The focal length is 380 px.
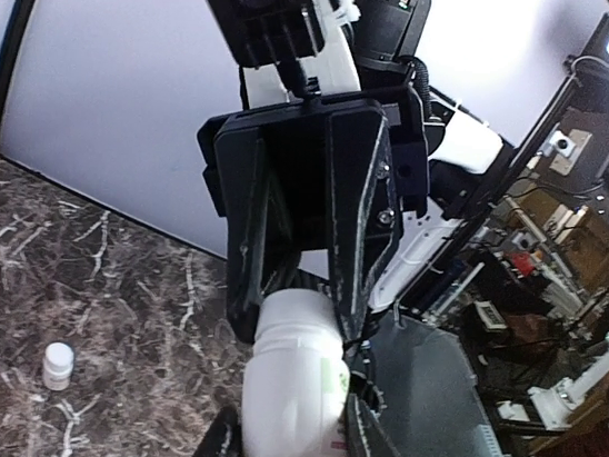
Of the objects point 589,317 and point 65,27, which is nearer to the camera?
point 65,27

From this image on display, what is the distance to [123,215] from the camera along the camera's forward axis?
657 millimetres

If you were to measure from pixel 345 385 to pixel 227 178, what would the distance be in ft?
0.259

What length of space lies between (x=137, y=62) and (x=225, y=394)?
0.554m

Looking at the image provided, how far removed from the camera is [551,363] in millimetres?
3059

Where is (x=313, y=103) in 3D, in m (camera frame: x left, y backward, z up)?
(-0.004, -0.154, 0.052)

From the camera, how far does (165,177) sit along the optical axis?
69.6cm

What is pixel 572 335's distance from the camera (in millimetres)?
3400

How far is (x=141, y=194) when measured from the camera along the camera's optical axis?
27.84 inches

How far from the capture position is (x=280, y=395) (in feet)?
0.278

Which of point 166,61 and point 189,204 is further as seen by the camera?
point 189,204

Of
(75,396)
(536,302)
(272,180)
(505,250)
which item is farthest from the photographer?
(505,250)

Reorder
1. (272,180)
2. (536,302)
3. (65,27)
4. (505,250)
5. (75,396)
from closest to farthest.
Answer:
(272,180), (75,396), (65,27), (536,302), (505,250)

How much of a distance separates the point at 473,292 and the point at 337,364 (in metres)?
3.655

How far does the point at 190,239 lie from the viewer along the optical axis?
778 millimetres

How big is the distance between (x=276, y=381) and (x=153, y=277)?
1.810 ft

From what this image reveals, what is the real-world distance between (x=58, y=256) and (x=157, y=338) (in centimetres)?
19.7

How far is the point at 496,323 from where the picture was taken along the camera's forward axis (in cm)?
296.3

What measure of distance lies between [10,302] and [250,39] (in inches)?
18.67

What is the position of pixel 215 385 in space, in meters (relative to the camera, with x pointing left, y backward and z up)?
(0.122, -0.490, -0.218)

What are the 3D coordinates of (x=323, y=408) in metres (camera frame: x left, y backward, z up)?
(-0.005, -0.083, -0.042)

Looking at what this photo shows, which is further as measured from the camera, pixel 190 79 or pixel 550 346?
pixel 550 346

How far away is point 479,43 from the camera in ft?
2.006
